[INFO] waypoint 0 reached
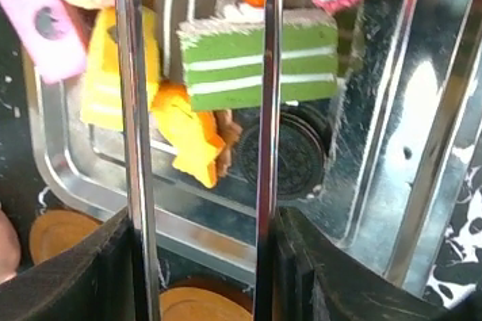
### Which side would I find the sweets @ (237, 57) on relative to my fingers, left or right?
right

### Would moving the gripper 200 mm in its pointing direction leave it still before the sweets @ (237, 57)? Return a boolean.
false

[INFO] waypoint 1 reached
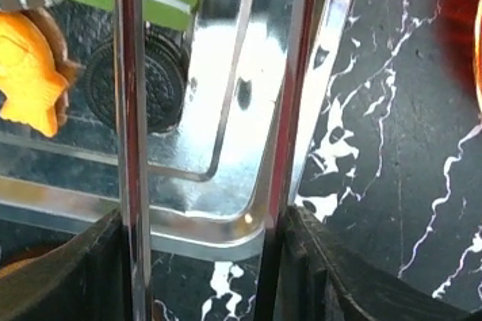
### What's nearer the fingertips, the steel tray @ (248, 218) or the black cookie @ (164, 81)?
black cookie

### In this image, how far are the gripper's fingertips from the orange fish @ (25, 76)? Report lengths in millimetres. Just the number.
132

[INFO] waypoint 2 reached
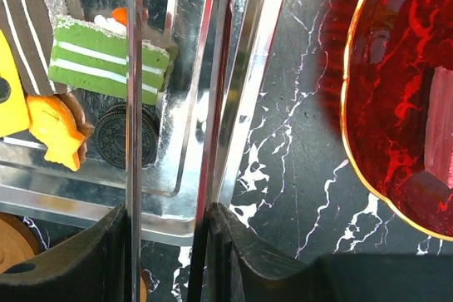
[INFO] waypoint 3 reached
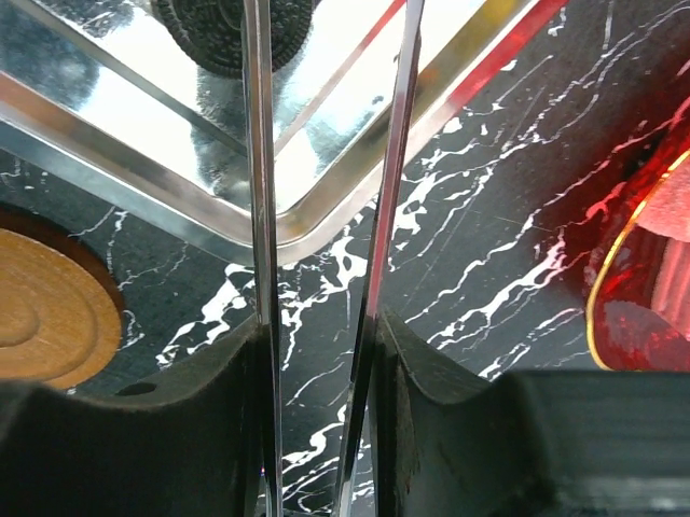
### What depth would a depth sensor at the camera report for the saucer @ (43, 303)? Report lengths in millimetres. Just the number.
185

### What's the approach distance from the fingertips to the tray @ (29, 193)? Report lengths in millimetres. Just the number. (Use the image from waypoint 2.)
85

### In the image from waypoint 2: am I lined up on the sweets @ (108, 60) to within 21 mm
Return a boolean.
false

